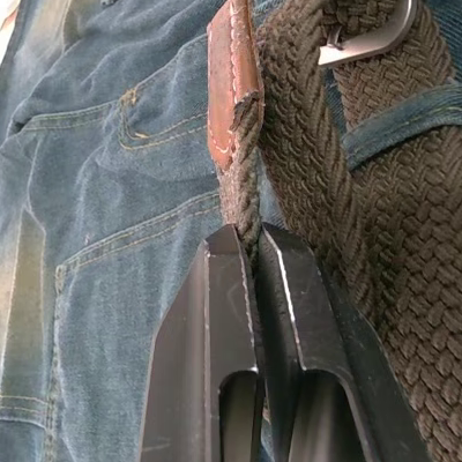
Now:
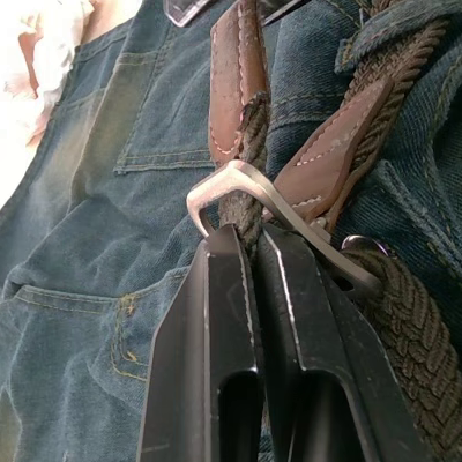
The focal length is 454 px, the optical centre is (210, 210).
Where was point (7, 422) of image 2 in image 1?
[31, 235]
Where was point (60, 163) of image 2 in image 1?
[42, 23]
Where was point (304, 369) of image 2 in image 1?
on the gripper
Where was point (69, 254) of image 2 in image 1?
[67, 82]
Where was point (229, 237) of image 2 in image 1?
on the gripper
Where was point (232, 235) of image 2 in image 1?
on the gripper
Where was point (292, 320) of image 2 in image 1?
on the gripper
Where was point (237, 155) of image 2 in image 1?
on the gripper
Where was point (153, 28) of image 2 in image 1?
out of view
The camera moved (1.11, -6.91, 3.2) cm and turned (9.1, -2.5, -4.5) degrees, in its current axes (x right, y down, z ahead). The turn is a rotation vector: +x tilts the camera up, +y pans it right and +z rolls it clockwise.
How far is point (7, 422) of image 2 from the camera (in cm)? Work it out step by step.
Same point in image 1: (31, 235)
Lens distortion: small
Corrected for the turn = (31, 235) rotated by (-9.1, 2.5, 4.5) degrees = (46, 294)
Shift in y = 294 - 422 = -128 px
Pixels from centre = 294 - 210 = 84 px
Depth = (focal length * move down - pixels from centre * move ahead) / shift = (454 * (-6.91) - 84 * 3.2) / (-128) = (-3137.14 - 268.8) / (-128) = -3405.94 / (-128) = 26.6 cm
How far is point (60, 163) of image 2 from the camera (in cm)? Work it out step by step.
Same point in image 1: (42, 23)
Lens distortion: small
Corrected for the turn = (42, 23) rotated by (-9.1, 2.5, 4.5) degrees = (84, 94)
Shift in y = 94 - 163 = -69 px
Pixels from centre = 94 - 210 = -116 px
Depth = (focal length * move down - pixels from centre * move ahead) / shift = (454 * (-6.91) - (-116) * 3.2) / (-69) = (-3137.14 - (-371.2)) / (-69) = -2765.94 / (-69) = 40.1 cm
